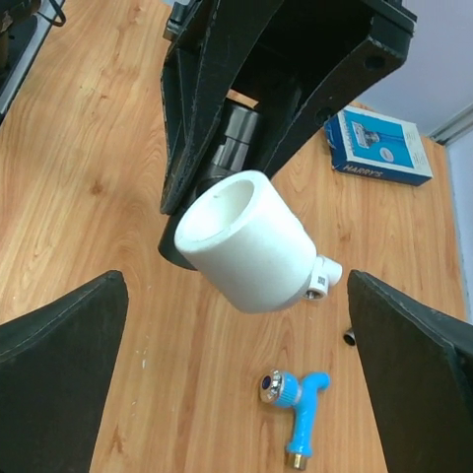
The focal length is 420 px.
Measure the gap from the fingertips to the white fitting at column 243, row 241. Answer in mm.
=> 38 mm
